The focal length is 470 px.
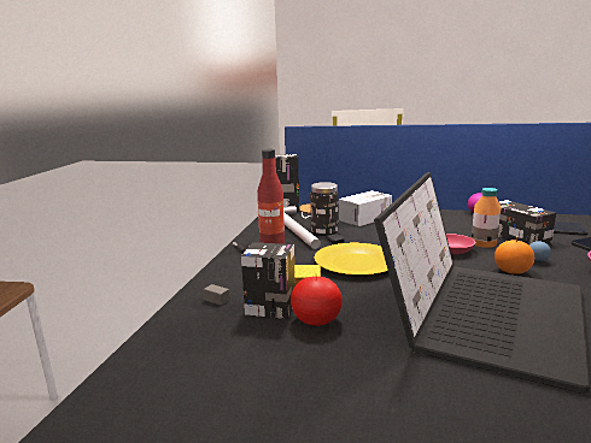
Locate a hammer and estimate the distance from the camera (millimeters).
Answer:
(298,229), 1175 millimeters

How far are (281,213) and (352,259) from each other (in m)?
0.195

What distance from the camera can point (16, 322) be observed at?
2.194 m

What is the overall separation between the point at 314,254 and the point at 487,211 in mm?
390

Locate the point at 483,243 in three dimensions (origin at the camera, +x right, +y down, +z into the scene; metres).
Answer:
(0.420, 0.051, 1.093)

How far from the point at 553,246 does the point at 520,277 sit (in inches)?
9.51

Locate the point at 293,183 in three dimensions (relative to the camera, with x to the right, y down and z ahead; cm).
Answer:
(-0.7, -10.9, 136.2)

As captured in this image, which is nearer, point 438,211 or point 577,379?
point 577,379

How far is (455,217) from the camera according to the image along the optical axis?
1.311 m

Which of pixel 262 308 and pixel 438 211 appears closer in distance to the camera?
pixel 262 308

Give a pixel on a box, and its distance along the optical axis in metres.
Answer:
[363, 207], 1.248 metres

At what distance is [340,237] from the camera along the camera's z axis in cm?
113.9

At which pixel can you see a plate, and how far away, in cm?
(352, 258), 103.8 cm

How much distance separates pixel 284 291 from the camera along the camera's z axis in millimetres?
781

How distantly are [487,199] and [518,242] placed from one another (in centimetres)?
15.8

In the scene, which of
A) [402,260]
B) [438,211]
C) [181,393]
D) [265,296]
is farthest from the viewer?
[438,211]

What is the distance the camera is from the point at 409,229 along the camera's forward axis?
0.767m

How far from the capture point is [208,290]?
85.3cm

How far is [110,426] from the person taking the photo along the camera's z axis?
552 millimetres

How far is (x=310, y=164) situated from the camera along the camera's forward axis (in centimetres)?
166.3
